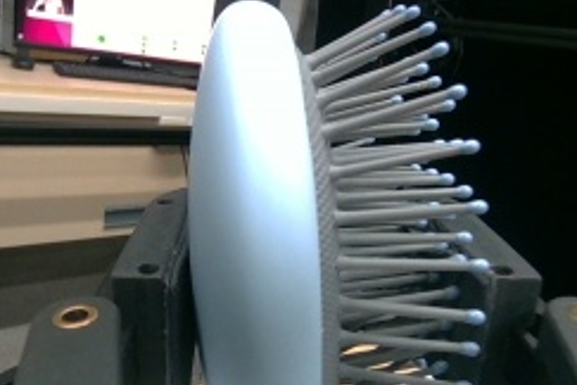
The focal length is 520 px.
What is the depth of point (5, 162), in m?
1.22
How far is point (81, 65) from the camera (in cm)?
151.9
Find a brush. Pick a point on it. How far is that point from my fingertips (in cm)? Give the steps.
Where the fingertips would meet: at (294, 233), depth ~ 11.4 cm
Brush: at (328, 257), depth ~ 7.3 cm
Forward = object depth - fingertip depth = 7.3 - 11.4 = -4.1 cm
Right of the fingertips ~ 0.1 cm
Down from the fingertips ~ 0.1 cm
Total distance = sqrt(forward**2 + right**2 + down**2) = sqrt((-4.1)**2 + 0.1**2 + 0.1**2) = 4.1 cm
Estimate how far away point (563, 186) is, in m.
1.11
